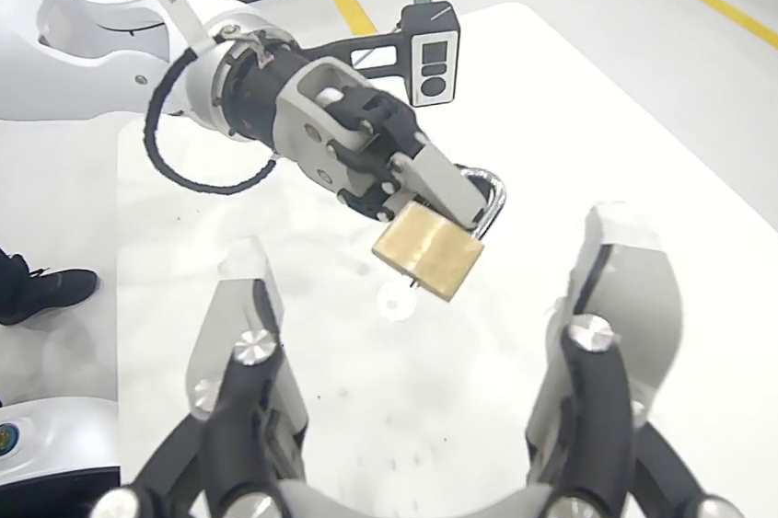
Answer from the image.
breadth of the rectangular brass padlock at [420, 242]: 4.6 cm.
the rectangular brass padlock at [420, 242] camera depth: 21.9 cm.
